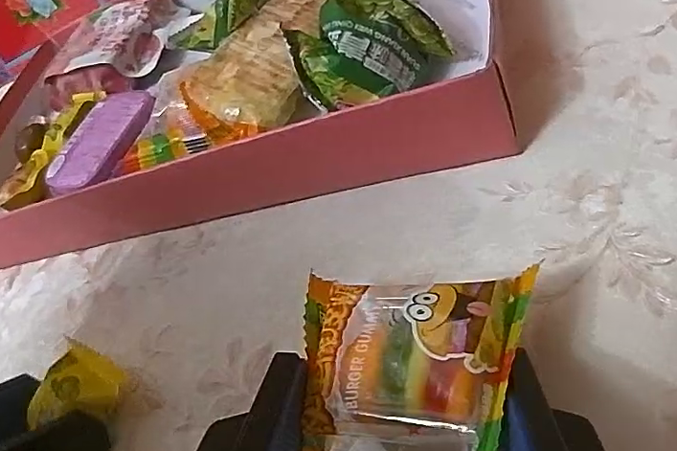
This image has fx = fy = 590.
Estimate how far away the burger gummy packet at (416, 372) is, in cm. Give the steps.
Physical size ≈ 4.0 cm
Edges: (309, 363), (507, 380)
Size in pixels = sqrt((507 - 309)^2 + (380 - 363)^2) = 199 px
Distance from the camera = focal length * physical size / size in pixels = 590 * 4.0 / 199 = 11.9 cm
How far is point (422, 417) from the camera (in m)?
0.108
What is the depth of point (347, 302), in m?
0.123
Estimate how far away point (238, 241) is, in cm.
18.5
